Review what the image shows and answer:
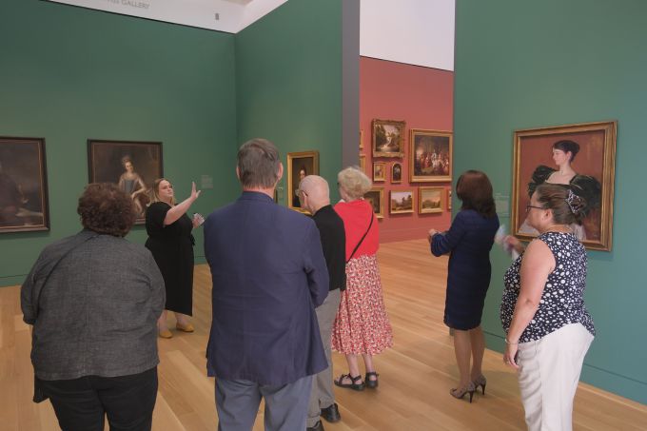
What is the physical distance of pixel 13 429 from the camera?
3844 mm

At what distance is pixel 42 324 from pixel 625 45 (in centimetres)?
502

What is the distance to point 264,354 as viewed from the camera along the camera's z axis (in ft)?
7.38

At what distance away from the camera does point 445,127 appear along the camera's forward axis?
49.3 ft

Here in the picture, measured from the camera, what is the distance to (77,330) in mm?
2215

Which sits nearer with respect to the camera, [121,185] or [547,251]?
[547,251]

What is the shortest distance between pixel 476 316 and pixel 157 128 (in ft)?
27.7

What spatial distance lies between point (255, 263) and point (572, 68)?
4.05 m

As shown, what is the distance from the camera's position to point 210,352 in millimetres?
2377

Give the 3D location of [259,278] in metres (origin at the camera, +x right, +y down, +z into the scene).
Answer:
(-0.31, 0.30, 2.21)

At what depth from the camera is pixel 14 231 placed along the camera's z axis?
8844 millimetres

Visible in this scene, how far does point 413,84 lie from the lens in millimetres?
14133

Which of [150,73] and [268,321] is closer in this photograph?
[268,321]

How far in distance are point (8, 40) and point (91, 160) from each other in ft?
8.42

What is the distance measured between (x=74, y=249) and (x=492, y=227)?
10.7ft

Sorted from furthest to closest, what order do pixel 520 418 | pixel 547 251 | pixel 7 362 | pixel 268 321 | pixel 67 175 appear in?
1. pixel 67 175
2. pixel 7 362
3. pixel 520 418
4. pixel 547 251
5. pixel 268 321

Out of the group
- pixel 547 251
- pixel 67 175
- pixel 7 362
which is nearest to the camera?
pixel 547 251

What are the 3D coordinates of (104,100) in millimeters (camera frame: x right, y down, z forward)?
(-4596, -2413, 9578)

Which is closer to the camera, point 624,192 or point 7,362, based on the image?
point 624,192

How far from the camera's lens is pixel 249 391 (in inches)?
93.7

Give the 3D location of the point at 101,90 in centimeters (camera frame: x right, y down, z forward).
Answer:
(-463, -260, 952)

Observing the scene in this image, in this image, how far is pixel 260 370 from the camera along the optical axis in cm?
226

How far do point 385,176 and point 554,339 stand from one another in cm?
1114
